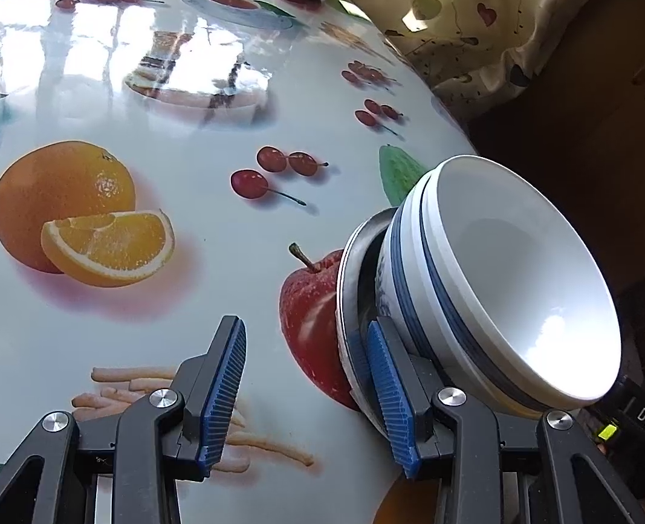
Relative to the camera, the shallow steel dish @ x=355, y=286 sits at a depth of 137 millimeters.
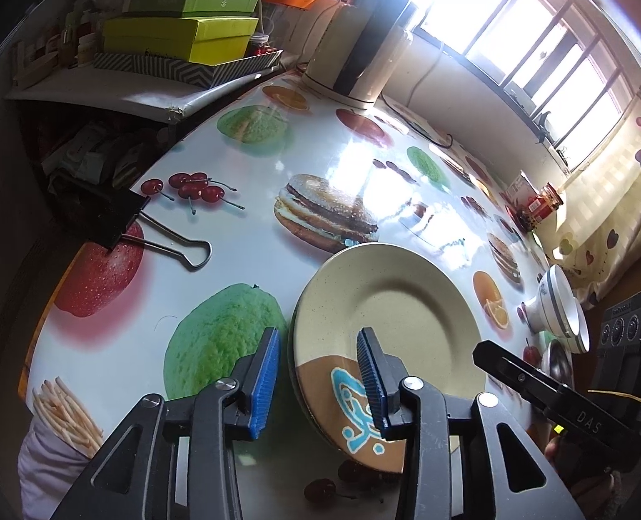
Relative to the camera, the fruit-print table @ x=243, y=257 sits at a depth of 164 millimeters.
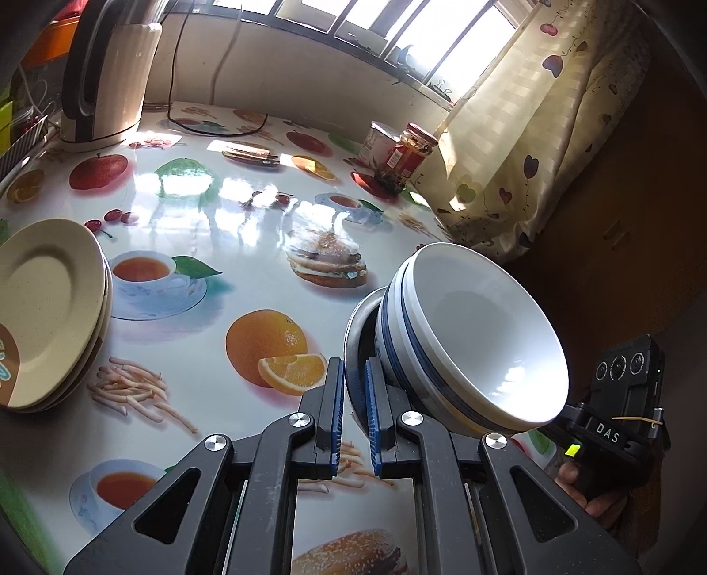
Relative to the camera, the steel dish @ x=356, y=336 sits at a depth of 124 millimeters.
